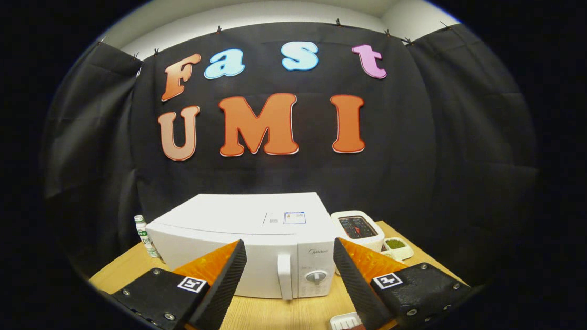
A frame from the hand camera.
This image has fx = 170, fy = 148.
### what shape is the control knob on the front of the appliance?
the knob is round.

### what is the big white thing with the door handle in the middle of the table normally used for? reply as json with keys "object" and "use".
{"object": "microwave", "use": "heating or cooking food"}

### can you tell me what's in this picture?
a fisheye view shows two gripper fingers with orange parts in front of a white microwave on a wooden table, with a black cloth behind it holding colourful letters that spell "fast umi".

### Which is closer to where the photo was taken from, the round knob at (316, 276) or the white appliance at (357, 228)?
the round knob

